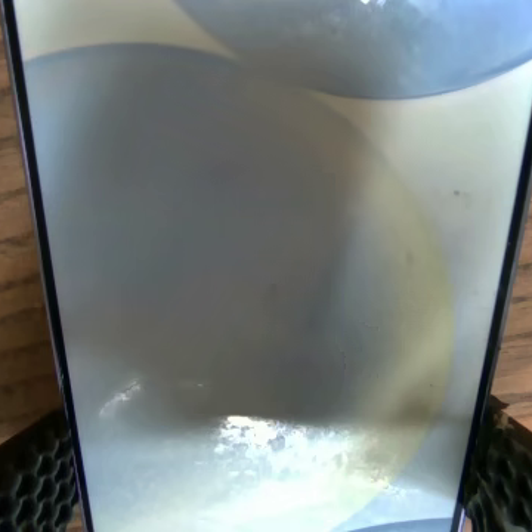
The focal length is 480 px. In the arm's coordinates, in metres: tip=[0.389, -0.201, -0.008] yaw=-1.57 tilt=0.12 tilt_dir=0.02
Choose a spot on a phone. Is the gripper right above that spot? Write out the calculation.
Phone: at (280, 147)
Where the gripper would land: (249, 436)
Error right in the image ≈ 0.004 m
Error up in the image ≈ 0.057 m
Image right, in the arm's axes = (cos(yaw), sin(yaw)) = (cos(-1.57), sin(-1.57)) = (0.001, -1.000)
Image up, in the arm's axes = (-sin(yaw), cos(yaw)) = (1.000, 0.001)
Move = error right × image right + error up × image up = 0.004 × (0.001, -1.000) + 0.057 × (1.000, 0.001) = (0.057, -0.004) m
Target = tip + move = (0.389, -0.201) + (0.057, -0.004) = (0.446, -0.205) m
Length of the move = √(0.057² + (-0.004)²) = 0.057 m
Lined up (within 0.02 m)? 0.057 ≥ 0.02, so no
